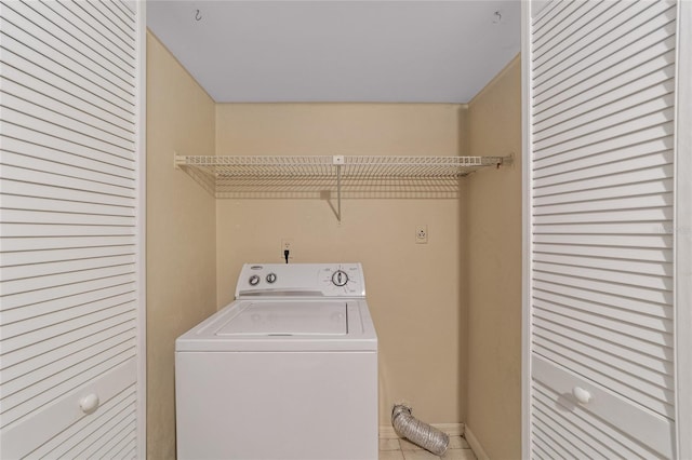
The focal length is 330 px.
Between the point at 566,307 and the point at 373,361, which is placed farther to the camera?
the point at 373,361

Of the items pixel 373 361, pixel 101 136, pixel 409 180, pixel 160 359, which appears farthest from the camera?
pixel 409 180

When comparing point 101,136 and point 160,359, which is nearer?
point 101,136

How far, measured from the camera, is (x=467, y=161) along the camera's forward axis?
6.52 ft

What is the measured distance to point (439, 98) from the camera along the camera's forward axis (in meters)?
2.28

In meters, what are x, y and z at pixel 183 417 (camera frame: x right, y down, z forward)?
(-0.63, 0.73, 1.29)

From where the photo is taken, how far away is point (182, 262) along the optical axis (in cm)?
180

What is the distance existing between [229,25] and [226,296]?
1.66 m

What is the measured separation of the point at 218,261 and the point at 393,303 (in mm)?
1268

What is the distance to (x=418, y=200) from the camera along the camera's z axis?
2352 millimetres

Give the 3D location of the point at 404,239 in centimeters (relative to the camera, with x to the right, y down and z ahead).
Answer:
(42, 7, 236)

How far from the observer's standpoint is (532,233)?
111 centimetres

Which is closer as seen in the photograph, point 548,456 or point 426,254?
point 548,456

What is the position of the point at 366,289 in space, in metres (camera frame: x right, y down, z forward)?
(0.14, 0.42, 2.35)

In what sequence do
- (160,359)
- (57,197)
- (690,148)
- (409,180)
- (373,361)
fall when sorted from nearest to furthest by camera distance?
(690,148), (57,197), (373,361), (160,359), (409,180)

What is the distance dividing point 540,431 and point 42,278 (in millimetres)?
1495

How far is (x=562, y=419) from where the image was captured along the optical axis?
0.98 meters

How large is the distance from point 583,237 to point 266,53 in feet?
5.24

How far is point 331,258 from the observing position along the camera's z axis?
2348 millimetres

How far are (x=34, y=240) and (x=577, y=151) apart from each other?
1413 mm

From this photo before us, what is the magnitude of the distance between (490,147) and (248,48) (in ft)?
4.79

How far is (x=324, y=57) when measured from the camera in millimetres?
1728

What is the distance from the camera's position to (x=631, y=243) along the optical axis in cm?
77
